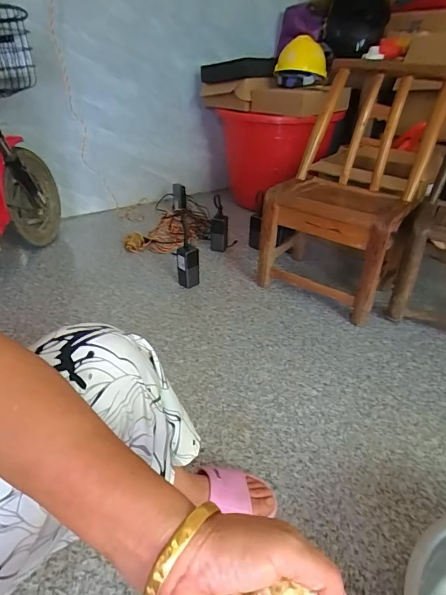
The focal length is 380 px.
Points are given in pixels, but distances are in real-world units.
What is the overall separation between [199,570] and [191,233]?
1.418 metres

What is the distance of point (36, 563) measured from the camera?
350 mm

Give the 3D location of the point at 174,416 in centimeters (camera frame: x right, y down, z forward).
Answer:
(-5.5, 13.5, 43.2)

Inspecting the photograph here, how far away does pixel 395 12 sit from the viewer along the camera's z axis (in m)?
1.966

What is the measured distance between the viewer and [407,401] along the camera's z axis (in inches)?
33.35

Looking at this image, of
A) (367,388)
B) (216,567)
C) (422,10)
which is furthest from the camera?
(422,10)

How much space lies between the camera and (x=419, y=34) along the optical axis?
1.997 m

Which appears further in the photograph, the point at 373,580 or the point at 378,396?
the point at 378,396

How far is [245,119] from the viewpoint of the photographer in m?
1.597

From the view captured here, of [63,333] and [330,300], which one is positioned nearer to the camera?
[63,333]

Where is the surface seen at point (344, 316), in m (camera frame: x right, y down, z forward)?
(0.361, 0.055, 1.126)

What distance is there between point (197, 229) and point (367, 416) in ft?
3.315

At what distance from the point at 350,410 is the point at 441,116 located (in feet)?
3.028

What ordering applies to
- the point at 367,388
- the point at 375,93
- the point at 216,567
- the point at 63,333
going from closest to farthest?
the point at 216,567 < the point at 63,333 < the point at 367,388 < the point at 375,93

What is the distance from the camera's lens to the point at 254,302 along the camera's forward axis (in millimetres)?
1162

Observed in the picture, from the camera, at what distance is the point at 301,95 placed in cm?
139.8

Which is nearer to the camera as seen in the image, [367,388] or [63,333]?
[63,333]

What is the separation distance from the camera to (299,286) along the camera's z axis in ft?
3.960

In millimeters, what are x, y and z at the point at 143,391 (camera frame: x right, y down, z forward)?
(-74, 88, 354)

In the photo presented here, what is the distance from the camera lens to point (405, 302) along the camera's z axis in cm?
105.6

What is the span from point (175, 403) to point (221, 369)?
492mm

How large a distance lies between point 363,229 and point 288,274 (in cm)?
28.9

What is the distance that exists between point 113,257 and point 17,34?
0.717 metres
